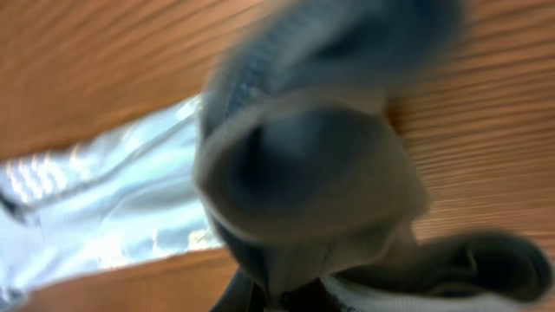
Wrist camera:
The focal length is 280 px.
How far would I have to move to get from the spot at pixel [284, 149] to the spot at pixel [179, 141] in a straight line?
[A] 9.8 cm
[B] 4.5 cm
A
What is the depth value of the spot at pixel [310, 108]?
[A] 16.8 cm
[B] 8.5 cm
A
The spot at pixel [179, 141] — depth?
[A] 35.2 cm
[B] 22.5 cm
B
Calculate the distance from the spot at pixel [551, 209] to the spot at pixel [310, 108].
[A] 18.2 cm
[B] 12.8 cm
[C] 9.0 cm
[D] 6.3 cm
A
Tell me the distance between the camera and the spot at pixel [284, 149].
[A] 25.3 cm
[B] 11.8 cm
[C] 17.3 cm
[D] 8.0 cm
C
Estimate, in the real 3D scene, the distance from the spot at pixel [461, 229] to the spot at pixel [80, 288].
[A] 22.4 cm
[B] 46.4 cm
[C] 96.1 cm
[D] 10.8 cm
B
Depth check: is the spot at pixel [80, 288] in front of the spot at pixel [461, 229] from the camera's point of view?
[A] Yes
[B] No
B
